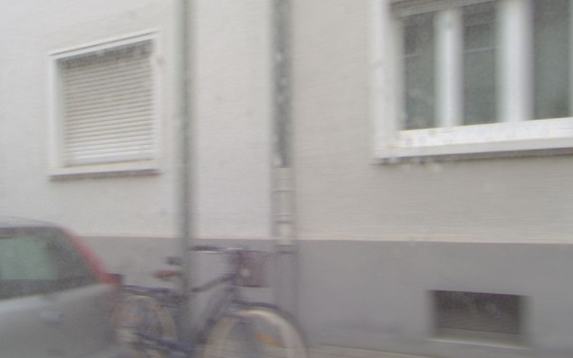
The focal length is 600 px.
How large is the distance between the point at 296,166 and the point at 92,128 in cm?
292

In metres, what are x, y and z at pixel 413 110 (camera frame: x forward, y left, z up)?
(6.23, -1.25, 0.65)

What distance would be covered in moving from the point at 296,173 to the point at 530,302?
7.99 feet

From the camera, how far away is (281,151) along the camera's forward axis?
625 centimetres

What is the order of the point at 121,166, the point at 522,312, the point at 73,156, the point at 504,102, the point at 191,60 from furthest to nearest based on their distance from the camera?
the point at 73,156 > the point at 121,166 > the point at 504,102 > the point at 522,312 > the point at 191,60

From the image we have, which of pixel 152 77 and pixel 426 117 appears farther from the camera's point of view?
pixel 152 77

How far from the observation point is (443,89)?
586 centimetres

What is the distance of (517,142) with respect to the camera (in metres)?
5.62

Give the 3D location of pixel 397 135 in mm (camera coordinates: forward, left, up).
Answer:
(6102, -1074, 407)

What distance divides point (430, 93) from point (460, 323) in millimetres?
2157

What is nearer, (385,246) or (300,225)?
(385,246)

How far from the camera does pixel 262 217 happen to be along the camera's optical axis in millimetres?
6254

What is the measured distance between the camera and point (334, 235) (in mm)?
6100

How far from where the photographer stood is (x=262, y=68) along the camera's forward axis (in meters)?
6.31

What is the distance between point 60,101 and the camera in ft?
25.4

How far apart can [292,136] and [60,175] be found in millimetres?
3221

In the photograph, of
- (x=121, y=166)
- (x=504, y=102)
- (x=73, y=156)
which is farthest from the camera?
(x=73, y=156)

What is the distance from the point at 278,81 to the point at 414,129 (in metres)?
1.44

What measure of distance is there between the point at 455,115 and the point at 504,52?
0.69 meters

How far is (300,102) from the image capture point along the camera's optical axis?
20.6ft

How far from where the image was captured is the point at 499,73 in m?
5.94

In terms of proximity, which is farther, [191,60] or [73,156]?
[73,156]

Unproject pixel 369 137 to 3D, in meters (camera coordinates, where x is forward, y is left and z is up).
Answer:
(5.97, -0.79, 0.38)
